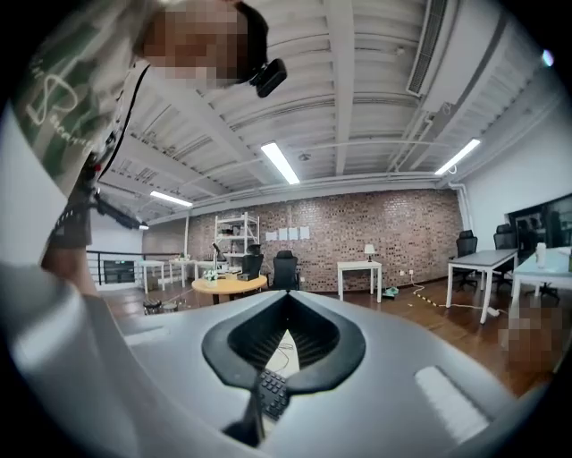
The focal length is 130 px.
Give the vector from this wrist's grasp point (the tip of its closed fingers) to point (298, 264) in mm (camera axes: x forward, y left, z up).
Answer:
(3061, -211, -893)

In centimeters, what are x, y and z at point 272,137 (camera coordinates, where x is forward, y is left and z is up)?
(203.7, 29.6, 148.7)

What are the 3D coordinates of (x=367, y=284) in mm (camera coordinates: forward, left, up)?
(2672, -1780, -1363)

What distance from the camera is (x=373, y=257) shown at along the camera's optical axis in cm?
272.2

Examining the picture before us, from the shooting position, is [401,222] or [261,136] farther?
[401,222]

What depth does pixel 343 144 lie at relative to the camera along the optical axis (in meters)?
1.70

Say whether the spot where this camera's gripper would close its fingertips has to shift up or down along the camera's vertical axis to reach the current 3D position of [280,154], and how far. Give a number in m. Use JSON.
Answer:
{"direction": "up", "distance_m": 0.985}

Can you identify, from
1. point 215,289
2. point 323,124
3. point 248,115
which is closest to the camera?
point 215,289

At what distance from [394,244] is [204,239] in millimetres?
5465

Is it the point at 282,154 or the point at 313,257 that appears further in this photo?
the point at 313,257

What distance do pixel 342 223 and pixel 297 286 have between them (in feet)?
5.74

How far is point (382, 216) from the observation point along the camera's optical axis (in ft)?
9.10

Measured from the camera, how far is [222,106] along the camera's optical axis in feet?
4.38

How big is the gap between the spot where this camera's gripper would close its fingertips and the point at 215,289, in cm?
153.0

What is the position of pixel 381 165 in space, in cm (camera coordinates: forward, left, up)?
(268.7, -217.2, 140.5)

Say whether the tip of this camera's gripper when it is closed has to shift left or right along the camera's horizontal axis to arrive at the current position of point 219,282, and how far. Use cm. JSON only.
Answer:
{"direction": "left", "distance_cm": 88.1}

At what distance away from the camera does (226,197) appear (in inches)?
136.45

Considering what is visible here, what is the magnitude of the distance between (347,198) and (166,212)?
635.1 centimetres

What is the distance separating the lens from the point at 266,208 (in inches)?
141.48

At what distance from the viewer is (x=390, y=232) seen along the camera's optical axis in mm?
2677

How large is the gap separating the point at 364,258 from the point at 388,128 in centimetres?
263.2

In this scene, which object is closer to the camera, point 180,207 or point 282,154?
point 282,154

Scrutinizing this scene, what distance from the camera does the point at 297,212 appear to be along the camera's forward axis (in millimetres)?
3349

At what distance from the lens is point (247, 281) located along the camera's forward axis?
1.61 m

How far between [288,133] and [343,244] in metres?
2.52

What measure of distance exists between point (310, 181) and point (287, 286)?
2.19 meters

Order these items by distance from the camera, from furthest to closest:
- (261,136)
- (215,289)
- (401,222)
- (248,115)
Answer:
(401,222) → (261,136) → (248,115) → (215,289)
